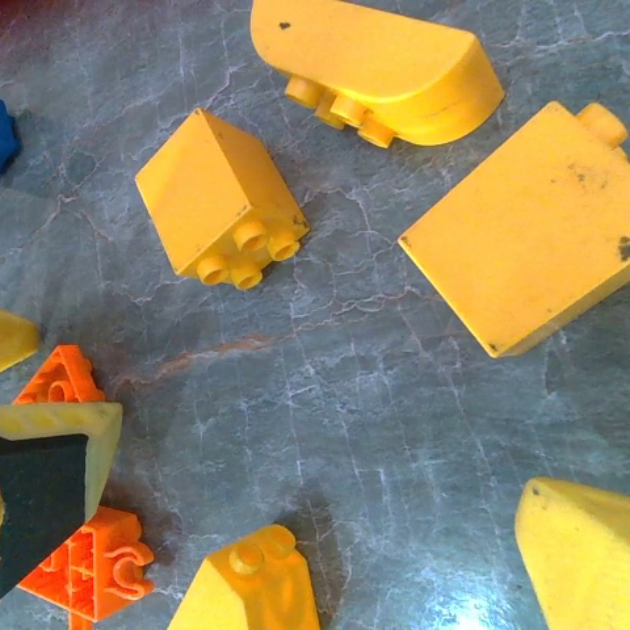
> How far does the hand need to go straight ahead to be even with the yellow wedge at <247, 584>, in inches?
0.8 in
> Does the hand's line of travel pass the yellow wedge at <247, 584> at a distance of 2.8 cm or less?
no
